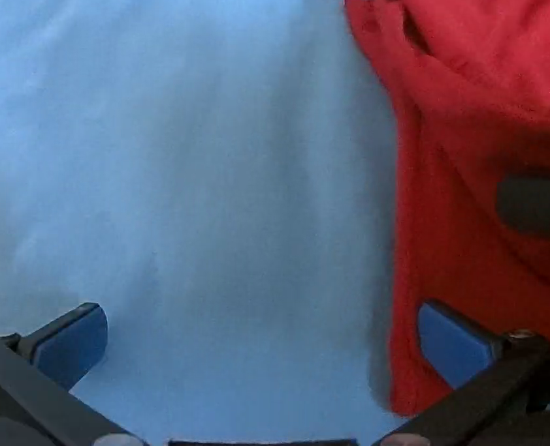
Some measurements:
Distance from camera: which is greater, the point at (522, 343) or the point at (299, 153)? the point at (299, 153)
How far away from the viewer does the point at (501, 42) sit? 21.0 cm
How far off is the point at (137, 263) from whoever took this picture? 15.4 cm
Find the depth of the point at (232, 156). 18.1 cm
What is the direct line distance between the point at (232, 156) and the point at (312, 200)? 3.4 cm
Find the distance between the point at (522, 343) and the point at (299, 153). 11.6 cm
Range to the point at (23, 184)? 16.3 cm
